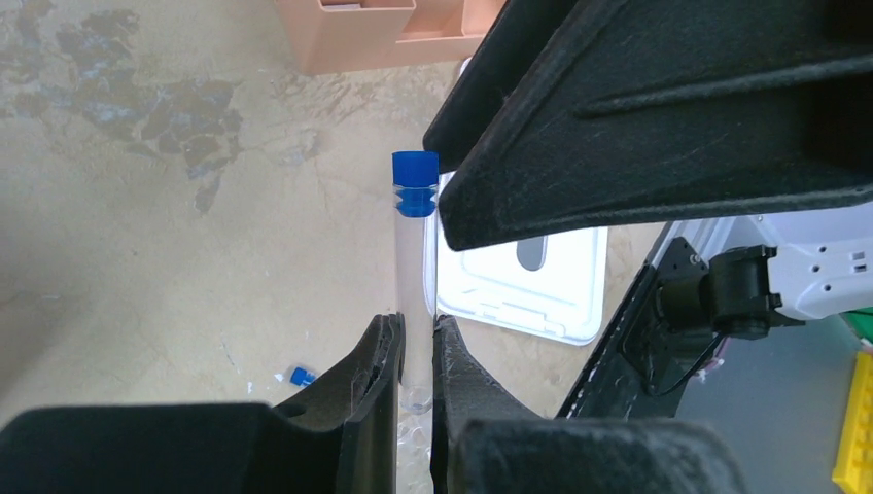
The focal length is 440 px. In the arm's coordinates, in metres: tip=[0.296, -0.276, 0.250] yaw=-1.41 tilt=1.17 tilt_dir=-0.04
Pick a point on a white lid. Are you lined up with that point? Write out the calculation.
White lid: at (540, 301)
Spot straight below the gripper: (304, 359)
Error right in the picture ≈ 0.226 m
Error up in the picture ≈ 0.064 m
Picture right, in the arm's axes = (cos(yaw), sin(yaw)) = (cos(-1.41), sin(-1.41)) = (0.160, -0.987)
Picture up, in the arm's axes = (-sin(yaw), cos(yaw)) = (0.987, 0.160)
Move = error right × picture right + error up × picture up = 0.226 × (0.160, -0.987) + 0.064 × (0.987, 0.160) = (0.099, -0.213) m
Goal = tip + move = (0.296, -0.276) + (0.099, -0.213) = (0.395, -0.489) m
Length of the move = √(0.099² + (-0.213)²) = 0.235 m
Lined up (within 0.02 m)? 0.235 ≥ 0.02, so no
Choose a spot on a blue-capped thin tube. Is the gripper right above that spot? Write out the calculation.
Blue-capped thin tube: at (416, 164)
Spot straight below the gripper: (304, 359)
Error right in the picture ≈ -0.019 m (measured in the arm's xy plane; from this camera angle, the point appears right of the landing spot)
Error up in the picture ≈ 0.037 m
Picture right, in the arm's axes = (cos(yaw), sin(yaw)) = (cos(-1.41), sin(-1.41)) = (0.160, -0.987)
Picture up, in the arm's axes = (-sin(yaw), cos(yaw)) = (0.987, 0.160)
Move = error right × picture right + error up × picture up = -0.019 × (0.160, -0.987) + 0.037 × (0.987, 0.160) = (0.033, 0.025) m
Goal = tip + move = (0.296, -0.276) + (0.033, 0.025) = (0.329, -0.251) m
Length of the move = √(0.033² + 0.025²) = 0.041 m
Lined up (within 0.02 m)? 0.041 ≥ 0.02, so no
